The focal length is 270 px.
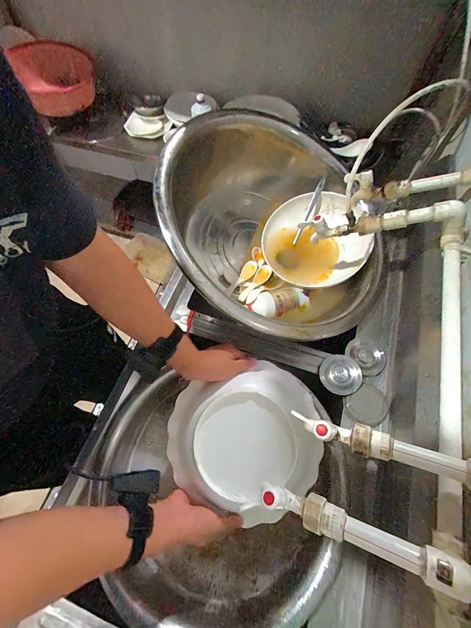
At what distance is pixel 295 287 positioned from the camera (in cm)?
71.1

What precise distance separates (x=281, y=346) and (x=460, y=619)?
17.21 inches

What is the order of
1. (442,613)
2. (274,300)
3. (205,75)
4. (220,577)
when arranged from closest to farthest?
(442,613)
(220,577)
(274,300)
(205,75)

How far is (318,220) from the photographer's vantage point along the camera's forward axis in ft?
1.916

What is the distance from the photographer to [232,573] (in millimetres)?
478

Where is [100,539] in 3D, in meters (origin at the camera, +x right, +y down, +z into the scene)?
(-0.166, 0.278, 0.328)

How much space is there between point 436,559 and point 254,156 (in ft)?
3.034

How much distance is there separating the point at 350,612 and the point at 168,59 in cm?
162.9

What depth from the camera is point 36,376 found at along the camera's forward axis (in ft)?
1.381

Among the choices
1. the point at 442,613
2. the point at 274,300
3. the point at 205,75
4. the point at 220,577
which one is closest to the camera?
the point at 442,613

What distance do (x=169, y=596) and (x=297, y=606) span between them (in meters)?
0.212

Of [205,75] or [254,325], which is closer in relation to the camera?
[254,325]

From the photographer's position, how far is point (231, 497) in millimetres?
435

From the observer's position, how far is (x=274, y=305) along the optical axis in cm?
65.2

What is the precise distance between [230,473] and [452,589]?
0.293 meters

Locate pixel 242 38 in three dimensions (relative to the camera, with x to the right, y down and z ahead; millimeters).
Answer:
(18, -705, 681)

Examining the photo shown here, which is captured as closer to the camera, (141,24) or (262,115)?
(262,115)

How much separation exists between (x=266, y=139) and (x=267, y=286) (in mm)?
421

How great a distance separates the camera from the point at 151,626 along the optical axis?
407 millimetres

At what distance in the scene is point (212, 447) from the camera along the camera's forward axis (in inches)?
18.44

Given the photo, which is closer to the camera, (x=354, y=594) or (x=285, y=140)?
(x=354, y=594)

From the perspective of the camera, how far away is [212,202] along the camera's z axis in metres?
0.764

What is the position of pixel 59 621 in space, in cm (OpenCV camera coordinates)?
(-28.1, 48.9, 42.5)
